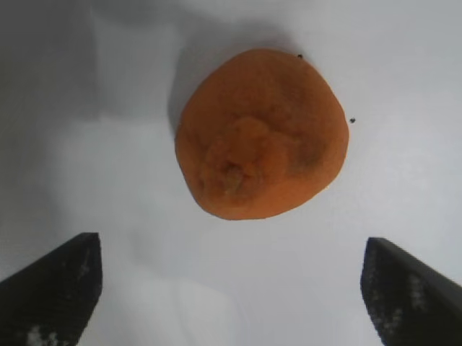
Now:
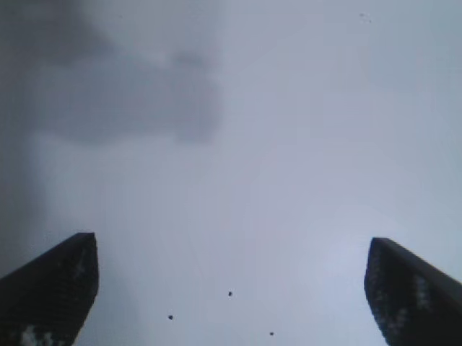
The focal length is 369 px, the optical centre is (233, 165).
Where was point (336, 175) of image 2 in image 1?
out of view
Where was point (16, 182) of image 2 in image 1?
out of view
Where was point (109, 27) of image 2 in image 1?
out of view
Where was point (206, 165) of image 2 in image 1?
out of view
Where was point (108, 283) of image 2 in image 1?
[118, 25]
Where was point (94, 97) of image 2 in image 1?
out of view
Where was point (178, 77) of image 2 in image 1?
out of view
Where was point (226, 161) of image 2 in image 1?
out of view
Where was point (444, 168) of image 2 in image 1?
out of view
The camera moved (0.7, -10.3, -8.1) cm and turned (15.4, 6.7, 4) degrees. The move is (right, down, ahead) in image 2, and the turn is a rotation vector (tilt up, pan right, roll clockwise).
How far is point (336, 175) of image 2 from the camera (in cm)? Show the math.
In image 1: out of view, so can't triangulate
Depth ≈ 27.7 cm
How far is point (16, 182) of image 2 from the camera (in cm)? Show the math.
In image 1: out of view, so can't triangulate
Depth ≈ 27.5 cm
